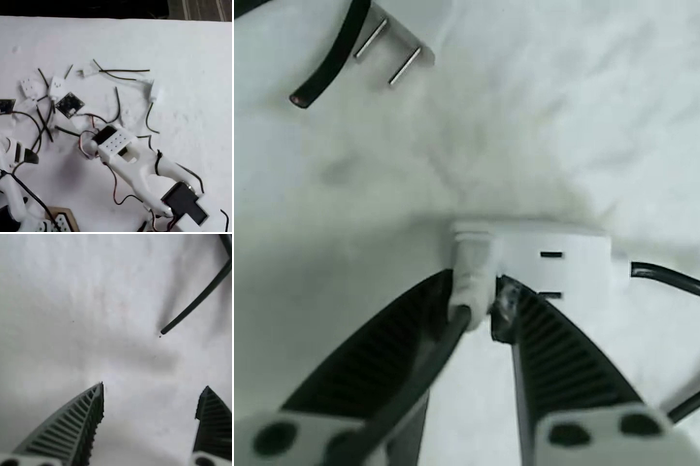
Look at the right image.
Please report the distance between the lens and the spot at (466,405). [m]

~0.168 m

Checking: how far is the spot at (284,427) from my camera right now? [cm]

~7.8 cm

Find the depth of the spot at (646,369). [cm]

~16.5 cm

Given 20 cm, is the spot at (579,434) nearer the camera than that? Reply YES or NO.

YES

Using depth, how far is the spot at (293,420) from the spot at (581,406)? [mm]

~53 mm

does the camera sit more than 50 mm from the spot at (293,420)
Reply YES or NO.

YES

